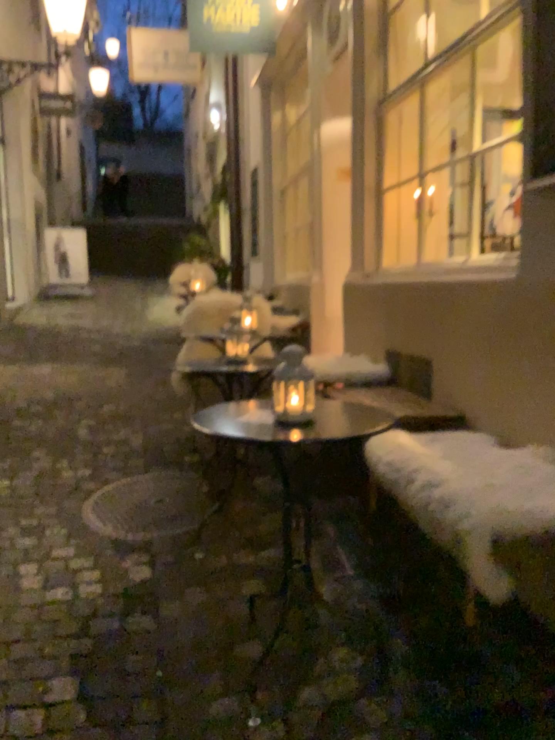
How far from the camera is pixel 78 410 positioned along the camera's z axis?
4.03 m

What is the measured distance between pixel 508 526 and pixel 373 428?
1.30ft

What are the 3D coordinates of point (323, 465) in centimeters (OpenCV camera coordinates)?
(24, 52, 313)

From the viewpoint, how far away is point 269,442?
160 centimetres

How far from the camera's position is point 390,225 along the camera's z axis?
11.8ft

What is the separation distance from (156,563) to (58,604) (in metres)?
0.39

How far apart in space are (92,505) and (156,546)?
50 centimetres

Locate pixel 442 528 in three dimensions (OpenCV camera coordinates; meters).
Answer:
(0.48, 0.48, 1.77)

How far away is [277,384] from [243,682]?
2.82 feet

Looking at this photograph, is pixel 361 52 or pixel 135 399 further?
pixel 135 399

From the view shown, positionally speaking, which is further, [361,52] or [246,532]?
[361,52]

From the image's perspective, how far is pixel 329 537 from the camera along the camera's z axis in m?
2.47

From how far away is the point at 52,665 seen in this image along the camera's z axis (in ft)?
5.88

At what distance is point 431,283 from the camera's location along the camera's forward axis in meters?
2.66

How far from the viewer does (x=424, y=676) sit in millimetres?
1732

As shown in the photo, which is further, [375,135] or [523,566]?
[375,135]

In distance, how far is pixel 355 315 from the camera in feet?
12.0

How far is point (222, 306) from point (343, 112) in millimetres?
1816

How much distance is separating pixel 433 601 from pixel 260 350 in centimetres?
113

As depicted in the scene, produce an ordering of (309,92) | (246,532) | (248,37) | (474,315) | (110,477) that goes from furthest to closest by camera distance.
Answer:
(309,92) → (248,37) → (110,477) → (246,532) → (474,315)

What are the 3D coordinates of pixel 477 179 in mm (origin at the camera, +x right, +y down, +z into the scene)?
(836, -761, 2574)

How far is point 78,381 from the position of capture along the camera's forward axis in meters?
4.60

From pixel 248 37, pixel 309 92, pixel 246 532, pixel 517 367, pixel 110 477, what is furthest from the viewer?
pixel 309 92
